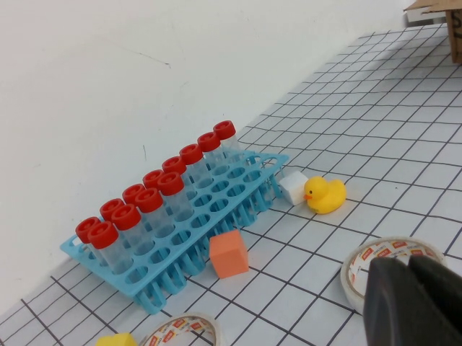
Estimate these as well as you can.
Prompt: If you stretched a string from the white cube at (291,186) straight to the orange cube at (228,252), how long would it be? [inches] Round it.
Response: 5 in

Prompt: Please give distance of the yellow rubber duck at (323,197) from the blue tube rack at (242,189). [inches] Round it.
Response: 4 in

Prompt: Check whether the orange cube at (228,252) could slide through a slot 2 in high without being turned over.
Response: yes

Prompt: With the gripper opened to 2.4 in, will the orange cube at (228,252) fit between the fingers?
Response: yes

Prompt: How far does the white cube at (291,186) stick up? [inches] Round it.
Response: 1 in

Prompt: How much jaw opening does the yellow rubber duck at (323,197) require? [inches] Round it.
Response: 2 in

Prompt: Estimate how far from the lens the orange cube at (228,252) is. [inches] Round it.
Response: 19 in

